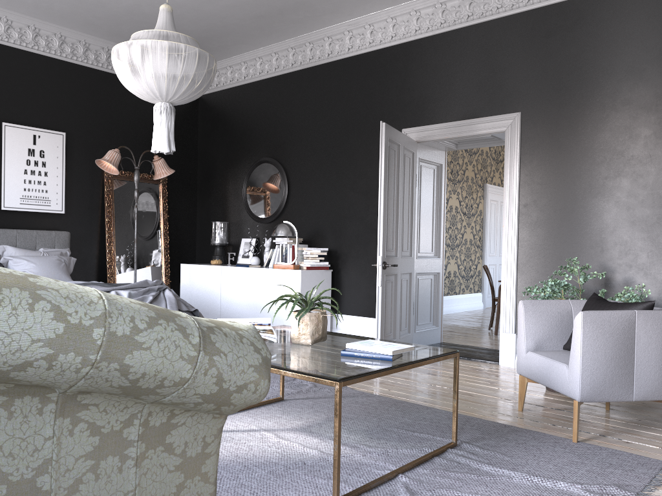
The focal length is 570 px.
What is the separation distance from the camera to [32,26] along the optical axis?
707 cm

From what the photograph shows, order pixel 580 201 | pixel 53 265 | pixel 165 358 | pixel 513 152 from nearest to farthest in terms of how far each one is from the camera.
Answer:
pixel 165 358 → pixel 580 201 → pixel 513 152 → pixel 53 265

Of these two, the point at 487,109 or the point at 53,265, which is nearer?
the point at 487,109

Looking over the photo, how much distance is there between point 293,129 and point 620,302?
16.5ft

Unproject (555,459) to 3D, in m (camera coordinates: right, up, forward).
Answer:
(1.23, -1.10, 3.14)

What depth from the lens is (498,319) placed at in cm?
787

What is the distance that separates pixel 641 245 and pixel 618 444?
2184 millimetres

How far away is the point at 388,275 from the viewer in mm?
5746

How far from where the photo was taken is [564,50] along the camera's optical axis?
5.39 meters

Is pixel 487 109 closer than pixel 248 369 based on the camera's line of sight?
No

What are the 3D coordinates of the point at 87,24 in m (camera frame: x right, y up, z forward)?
(-3.07, 2.96, 7.23)

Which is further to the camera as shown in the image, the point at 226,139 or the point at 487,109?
the point at 226,139

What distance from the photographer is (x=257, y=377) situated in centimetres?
138

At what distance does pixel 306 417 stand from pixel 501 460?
4.27 feet

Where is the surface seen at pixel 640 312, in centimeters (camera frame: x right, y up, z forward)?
(187, -32, 346)

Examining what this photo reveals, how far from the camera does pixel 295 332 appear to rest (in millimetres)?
3388

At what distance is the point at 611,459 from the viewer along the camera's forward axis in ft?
10.4

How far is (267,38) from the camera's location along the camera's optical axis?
24.8ft

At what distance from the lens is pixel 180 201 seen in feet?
29.1

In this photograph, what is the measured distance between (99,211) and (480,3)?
18.0 feet

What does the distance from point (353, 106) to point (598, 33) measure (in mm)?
2838

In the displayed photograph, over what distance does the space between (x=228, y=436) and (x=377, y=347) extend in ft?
3.63

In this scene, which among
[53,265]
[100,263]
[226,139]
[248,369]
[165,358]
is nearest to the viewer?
[165,358]
